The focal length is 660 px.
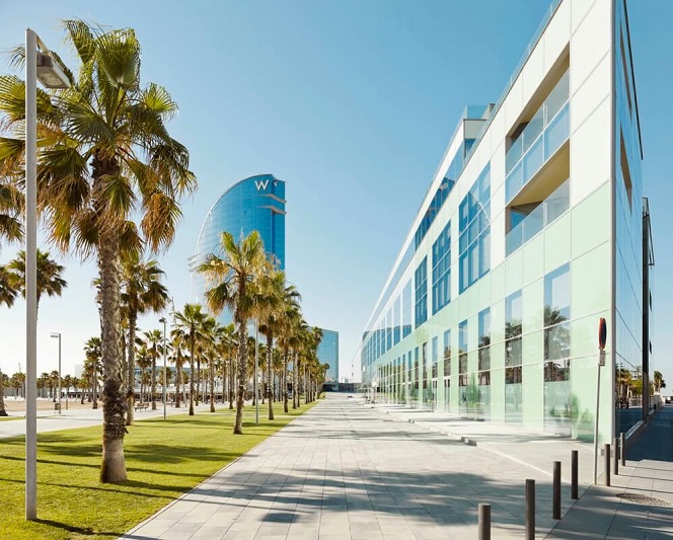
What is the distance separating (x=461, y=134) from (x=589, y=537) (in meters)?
34.7

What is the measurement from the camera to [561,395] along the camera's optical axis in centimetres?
2178

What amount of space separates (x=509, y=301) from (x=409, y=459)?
13052 millimetres

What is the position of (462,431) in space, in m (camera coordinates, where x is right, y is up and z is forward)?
(5.17, -6.61, 27.08)

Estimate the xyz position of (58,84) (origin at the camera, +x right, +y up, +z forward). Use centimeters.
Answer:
(-423, 282, 1005)

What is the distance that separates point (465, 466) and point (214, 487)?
6.40 meters

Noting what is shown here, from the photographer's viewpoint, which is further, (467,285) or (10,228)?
(467,285)

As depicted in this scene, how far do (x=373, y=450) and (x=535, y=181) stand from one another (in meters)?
12.5

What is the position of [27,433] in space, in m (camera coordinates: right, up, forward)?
(-4.29, -2.27, 9.19)

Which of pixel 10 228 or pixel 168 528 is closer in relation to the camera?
pixel 168 528

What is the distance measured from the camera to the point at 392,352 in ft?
254

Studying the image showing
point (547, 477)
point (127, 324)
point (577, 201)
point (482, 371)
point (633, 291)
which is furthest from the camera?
point (127, 324)

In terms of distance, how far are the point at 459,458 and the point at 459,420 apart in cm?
1957

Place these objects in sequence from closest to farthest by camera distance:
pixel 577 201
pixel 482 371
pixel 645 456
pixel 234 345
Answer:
pixel 645 456 → pixel 577 201 → pixel 482 371 → pixel 234 345

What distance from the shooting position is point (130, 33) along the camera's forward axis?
12.8m

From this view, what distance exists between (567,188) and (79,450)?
695 inches

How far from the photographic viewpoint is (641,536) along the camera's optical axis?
8242 millimetres

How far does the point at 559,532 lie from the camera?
8328mm

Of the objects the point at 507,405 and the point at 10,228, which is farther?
the point at 507,405

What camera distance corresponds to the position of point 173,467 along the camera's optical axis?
51.2ft

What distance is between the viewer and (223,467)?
50.8 feet

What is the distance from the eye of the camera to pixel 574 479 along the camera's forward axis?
1051cm

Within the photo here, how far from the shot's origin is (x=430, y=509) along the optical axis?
10148 millimetres
